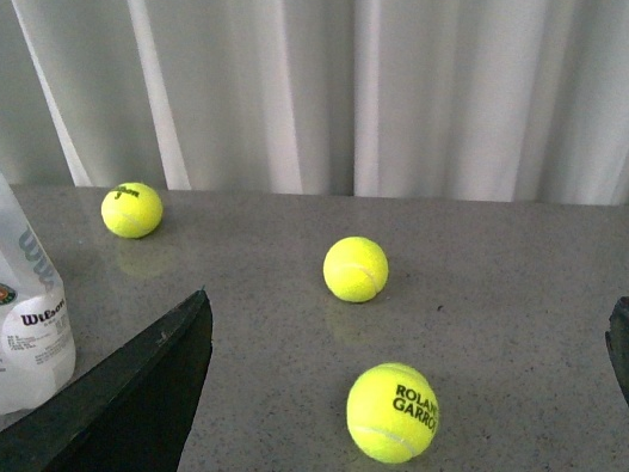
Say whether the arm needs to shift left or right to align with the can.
left

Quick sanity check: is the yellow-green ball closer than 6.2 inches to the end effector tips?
no

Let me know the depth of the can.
13.5 inches

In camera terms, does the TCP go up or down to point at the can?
down

